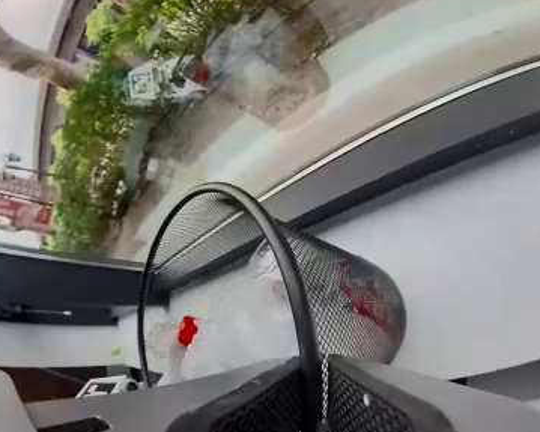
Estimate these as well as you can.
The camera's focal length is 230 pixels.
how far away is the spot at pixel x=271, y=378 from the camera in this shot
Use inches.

Approx. 3.1in

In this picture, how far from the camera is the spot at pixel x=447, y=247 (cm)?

Approx. 25.3cm

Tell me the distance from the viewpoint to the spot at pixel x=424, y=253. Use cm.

Approx. 27.2cm

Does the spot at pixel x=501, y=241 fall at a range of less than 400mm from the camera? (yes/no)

Yes

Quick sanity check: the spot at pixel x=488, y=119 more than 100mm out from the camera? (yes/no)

Yes

